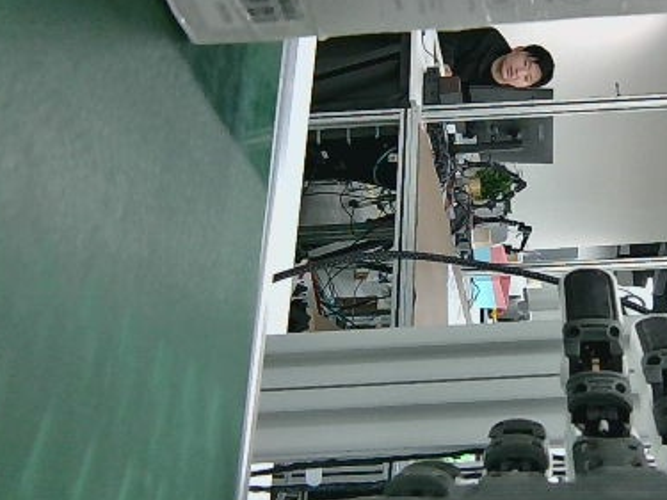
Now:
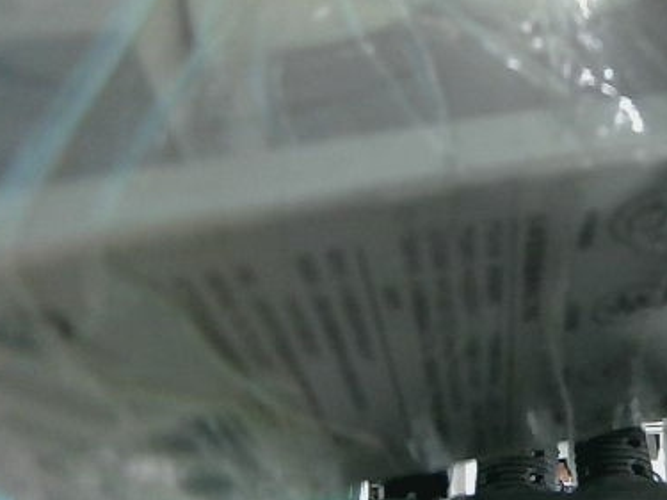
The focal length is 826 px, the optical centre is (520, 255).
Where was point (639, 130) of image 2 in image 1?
out of view
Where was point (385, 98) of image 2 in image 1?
out of view
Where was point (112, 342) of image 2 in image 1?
out of view
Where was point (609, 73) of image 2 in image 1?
out of view
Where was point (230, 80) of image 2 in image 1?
out of view
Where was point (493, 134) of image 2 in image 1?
out of view
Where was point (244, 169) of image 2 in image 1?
out of view
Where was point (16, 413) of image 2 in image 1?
out of view
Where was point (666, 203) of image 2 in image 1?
out of view
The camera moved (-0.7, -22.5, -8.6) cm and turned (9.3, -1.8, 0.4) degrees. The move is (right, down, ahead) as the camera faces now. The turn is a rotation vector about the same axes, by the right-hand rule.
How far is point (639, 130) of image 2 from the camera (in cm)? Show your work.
In image 1: out of view, so can't triangulate
Estimated depth ≈ 11.9 cm
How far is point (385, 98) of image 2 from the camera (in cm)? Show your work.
In image 1: out of view, so can't triangulate
Estimated depth ≈ 12.2 cm
